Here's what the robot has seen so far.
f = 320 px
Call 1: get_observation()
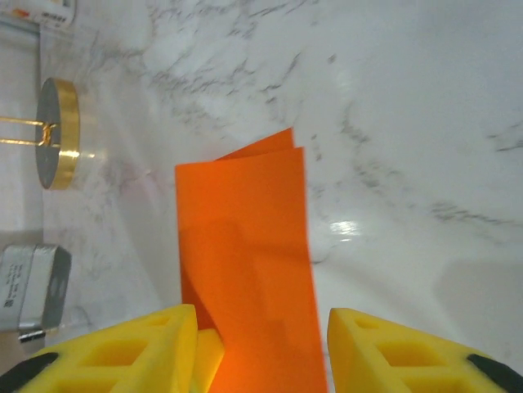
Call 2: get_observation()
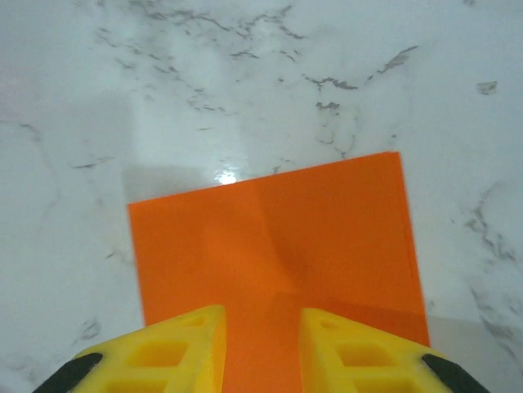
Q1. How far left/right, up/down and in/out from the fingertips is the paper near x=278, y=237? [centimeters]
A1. Right by 0.5 centimeters, up by 1.8 centimeters, forward by 1.7 centimeters.

